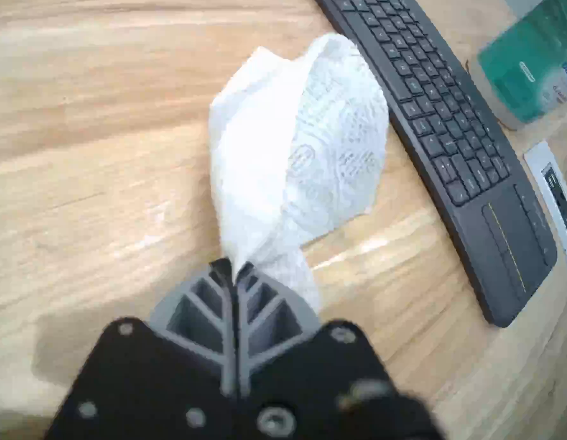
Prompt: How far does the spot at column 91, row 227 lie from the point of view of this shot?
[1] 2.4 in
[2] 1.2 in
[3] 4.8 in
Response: [3] 4.8 in

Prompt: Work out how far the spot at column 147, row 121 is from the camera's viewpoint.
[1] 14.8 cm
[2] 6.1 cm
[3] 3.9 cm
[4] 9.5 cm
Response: [1] 14.8 cm

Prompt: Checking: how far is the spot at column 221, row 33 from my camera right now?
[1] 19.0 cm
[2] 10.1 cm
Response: [1] 19.0 cm

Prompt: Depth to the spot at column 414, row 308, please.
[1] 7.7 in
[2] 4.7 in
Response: [1] 7.7 in

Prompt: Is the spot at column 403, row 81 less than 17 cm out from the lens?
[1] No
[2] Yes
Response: [1] No

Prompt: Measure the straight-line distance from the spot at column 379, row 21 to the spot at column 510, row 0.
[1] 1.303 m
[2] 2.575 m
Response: [2] 2.575 m

